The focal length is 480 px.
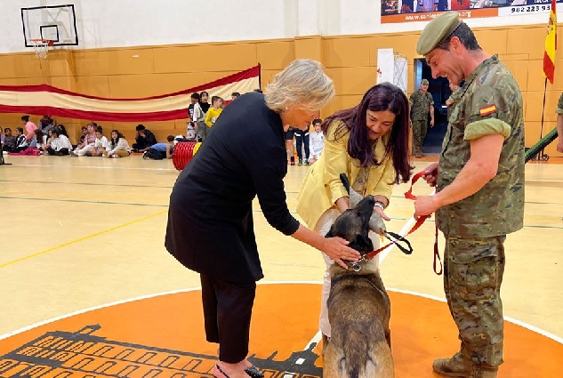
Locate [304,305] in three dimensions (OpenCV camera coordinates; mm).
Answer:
(180, 908, 3711)

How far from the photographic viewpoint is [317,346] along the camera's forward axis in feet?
10.2

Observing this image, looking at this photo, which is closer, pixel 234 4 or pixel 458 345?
pixel 458 345

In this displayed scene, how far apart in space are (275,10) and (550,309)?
11.9 metres

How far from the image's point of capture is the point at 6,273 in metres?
4.61

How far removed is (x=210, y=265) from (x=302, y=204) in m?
0.75

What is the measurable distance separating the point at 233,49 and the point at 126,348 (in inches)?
483

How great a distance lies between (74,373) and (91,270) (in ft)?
6.35

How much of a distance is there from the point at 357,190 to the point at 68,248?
3867 mm

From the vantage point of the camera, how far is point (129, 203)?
7.77 m

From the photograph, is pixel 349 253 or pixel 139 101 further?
pixel 139 101

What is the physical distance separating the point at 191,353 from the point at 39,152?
14.6m

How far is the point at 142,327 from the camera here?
3.40 m

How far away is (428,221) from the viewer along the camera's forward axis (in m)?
6.41

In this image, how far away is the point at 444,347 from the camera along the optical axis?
306 centimetres

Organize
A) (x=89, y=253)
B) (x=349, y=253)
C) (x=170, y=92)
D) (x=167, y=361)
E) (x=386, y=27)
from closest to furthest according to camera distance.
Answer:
(x=349, y=253) → (x=167, y=361) → (x=89, y=253) → (x=386, y=27) → (x=170, y=92)

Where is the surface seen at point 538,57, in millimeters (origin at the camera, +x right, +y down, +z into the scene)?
(6373, -3264, 11799)

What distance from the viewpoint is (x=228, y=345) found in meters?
2.61

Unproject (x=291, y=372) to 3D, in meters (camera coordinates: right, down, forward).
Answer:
(0.06, 1.09, 2.83)

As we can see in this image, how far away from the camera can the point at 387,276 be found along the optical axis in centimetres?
430

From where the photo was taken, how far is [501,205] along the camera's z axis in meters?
2.26

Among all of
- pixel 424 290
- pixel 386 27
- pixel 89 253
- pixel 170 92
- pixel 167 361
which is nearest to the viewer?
pixel 167 361

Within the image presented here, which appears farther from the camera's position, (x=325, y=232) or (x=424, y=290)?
(x=424, y=290)
